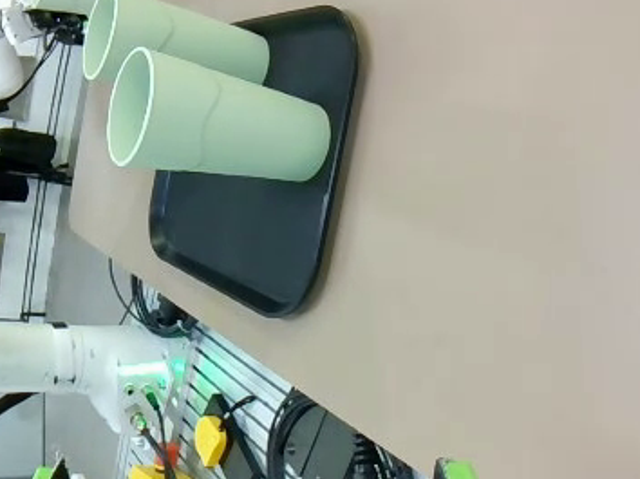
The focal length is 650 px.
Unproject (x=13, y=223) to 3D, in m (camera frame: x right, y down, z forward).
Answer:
(-2.012, -0.134, 4.017)

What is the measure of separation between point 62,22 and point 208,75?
634 mm

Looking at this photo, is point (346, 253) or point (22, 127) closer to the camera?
point (346, 253)

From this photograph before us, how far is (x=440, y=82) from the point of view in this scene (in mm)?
435

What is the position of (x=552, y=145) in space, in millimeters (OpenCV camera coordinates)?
(134, -55, 360)

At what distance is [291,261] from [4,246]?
4034 millimetres

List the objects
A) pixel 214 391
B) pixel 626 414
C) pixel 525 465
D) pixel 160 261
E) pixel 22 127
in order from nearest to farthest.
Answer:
pixel 626 414, pixel 525 465, pixel 160 261, pixel 214 391, pixel 22 127

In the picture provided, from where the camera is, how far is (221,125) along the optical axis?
45.5cm

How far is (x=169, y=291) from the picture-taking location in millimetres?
729

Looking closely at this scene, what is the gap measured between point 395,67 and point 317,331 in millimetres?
211

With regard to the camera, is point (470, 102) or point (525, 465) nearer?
point (525, 465)

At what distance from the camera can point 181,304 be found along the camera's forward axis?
70.4 cm

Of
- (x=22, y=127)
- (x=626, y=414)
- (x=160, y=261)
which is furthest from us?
(x=22, y=127)

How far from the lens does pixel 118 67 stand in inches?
20.77

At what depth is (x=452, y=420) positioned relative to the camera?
39.5 cm

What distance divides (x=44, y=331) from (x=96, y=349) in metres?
0.086

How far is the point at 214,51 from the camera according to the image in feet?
1.895

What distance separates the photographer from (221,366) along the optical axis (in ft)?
2.952

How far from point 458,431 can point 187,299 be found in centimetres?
38.5

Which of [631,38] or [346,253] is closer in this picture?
[631,38]

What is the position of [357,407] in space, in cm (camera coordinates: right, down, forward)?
(2.8, 12.1, 46.6)

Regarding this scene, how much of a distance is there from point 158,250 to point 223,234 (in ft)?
0.410

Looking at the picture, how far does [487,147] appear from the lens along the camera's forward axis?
0.399 meters
